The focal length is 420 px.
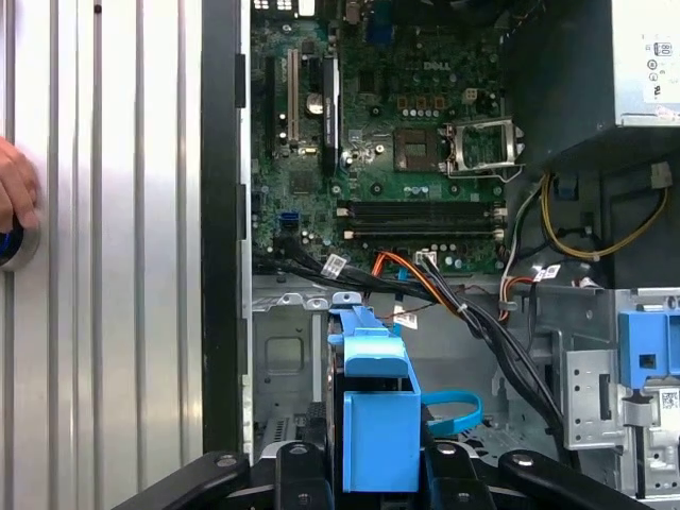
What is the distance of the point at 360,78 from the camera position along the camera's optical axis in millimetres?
402

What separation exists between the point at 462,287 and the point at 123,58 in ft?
1.30

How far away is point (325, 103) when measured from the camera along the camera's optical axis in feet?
1.07

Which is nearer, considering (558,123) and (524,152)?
(558,123)

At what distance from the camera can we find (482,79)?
0.41 m

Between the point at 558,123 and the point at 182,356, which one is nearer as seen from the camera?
the point at 558,123

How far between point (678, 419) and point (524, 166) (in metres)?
0.23

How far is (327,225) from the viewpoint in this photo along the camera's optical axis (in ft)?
1.29

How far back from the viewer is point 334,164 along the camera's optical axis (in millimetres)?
332

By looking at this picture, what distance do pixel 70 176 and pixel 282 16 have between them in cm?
25.2

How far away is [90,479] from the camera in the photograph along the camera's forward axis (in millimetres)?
390

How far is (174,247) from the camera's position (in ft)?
1.32

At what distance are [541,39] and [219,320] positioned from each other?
1.131ft

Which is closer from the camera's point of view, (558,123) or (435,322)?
(558,123)

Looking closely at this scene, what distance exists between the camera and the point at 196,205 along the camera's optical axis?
407 millimetres

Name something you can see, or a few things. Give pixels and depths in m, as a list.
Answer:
- blue bracket [377,424]: 0.107 m

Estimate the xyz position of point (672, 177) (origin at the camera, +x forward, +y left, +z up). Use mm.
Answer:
(333, -267, 65)

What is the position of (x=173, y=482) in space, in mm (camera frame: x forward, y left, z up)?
(96, 37, -51)
